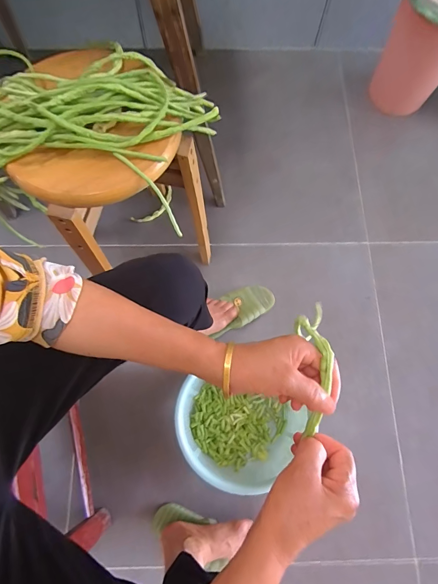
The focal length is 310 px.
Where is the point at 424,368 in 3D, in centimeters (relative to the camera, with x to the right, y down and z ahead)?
(57.0, 22.0, 84.9)

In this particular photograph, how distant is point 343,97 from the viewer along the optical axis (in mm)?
1148

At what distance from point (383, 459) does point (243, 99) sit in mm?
1176

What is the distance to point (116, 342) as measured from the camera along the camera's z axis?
0.993ft

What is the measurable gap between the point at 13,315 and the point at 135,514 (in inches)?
25.45

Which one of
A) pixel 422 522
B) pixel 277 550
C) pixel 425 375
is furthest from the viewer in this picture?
pixel 425 375

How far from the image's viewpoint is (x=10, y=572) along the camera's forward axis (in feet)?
1.073

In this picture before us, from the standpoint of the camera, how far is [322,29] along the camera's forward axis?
123.3 centimetres

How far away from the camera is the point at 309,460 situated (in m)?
0.265

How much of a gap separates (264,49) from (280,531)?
151.5 centimetres

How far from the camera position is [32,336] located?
0.305 metres

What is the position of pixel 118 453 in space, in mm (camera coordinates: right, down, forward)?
(-253, 411, 740)

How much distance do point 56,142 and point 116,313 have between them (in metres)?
0.306

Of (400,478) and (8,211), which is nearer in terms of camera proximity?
(400,478)

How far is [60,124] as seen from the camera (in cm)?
45.0

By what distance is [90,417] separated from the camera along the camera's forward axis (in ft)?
2.563

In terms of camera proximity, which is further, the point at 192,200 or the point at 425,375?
the point at 425,375

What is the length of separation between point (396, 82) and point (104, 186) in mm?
1114

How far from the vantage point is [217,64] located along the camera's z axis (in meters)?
1.275

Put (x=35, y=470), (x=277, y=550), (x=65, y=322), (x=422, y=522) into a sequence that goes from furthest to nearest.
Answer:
1. (x=422, y=522)
2. (x=35, y=470)
3. (x=65, y=322)
4. (x=277, y=550)

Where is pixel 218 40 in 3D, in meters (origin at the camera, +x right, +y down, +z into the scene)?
(-0.003, -0.868, 1.191)

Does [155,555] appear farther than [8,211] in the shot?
No

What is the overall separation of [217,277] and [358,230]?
0.456 metres
